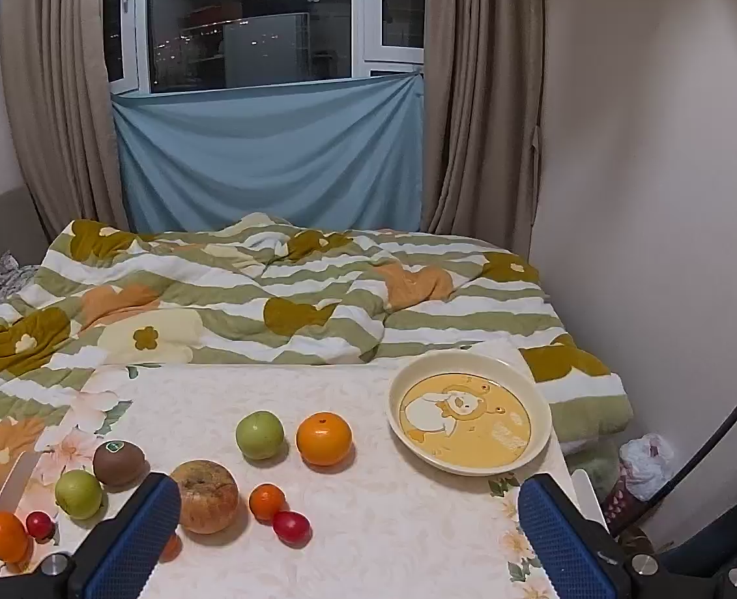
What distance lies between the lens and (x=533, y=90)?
1.27m

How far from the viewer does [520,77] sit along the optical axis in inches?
50.94

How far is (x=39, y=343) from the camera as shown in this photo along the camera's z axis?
846mm

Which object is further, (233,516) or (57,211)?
(57,211)

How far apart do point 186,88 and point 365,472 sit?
1.70m

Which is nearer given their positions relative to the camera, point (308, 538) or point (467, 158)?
point (308, 538)

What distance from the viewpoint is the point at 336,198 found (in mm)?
1695

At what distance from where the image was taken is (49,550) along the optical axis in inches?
10.08

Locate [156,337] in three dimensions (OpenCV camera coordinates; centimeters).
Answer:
(-50.4, 7.6, 85.8)

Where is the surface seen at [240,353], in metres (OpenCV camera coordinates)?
(-0.286, 0.116, 0.854)

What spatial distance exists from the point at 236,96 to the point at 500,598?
174.3cm

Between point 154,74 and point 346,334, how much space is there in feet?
4.88

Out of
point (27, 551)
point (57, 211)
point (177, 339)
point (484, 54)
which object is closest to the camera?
point (27, 551)

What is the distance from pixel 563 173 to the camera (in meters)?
1.22

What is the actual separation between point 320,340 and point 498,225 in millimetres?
1107

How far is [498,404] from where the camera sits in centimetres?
47.6

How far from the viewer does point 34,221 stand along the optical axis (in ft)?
4.28

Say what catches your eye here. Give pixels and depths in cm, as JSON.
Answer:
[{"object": "fruit", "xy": [205, 495], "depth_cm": 29.5}]
